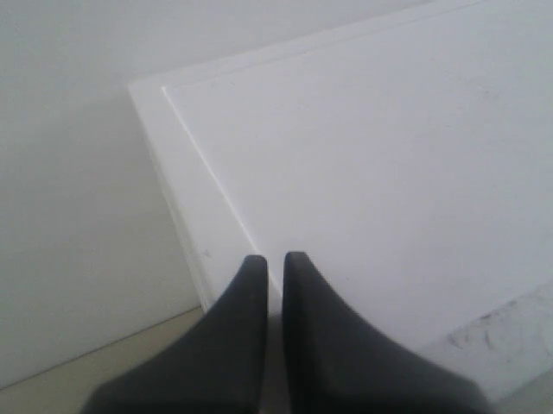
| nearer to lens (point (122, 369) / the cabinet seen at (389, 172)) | the cabinet seen at (389, 172) |
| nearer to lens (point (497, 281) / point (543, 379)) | point (543, 379) |
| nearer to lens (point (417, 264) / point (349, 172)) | point (417, 264) |
